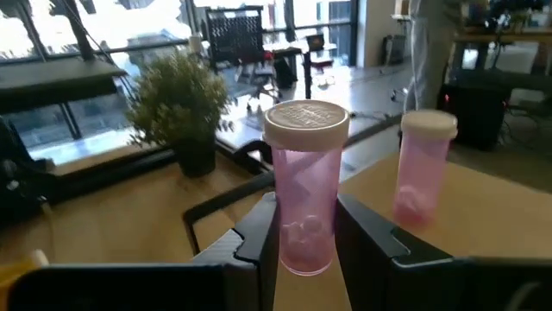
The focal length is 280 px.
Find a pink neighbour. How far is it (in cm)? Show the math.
Pixel: (423, 164)
Edge pixels: (420, 227), (430, 109)
Size in pixels = sqrt((430 - 420)^2 + (227 - 109)^2) = 118 px
True size ≈ 6.9 cm
Distance = focal length * true size / size in pixels = 280 * 6.9 / 118 = 16.4 cm
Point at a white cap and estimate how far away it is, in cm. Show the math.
Pixel: (306, 124)
Edge pixels: (264, 126), (348, 126)
Size in pixels = 348 - 264 = 84 px
True size ≈ 2.4 cm
Distance = focal length * true size / size in pixels = 280 * 2.4 / 84 = 8.0 cm
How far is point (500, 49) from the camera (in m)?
2.85
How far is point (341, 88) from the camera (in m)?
4.10
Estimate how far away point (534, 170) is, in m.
2.05
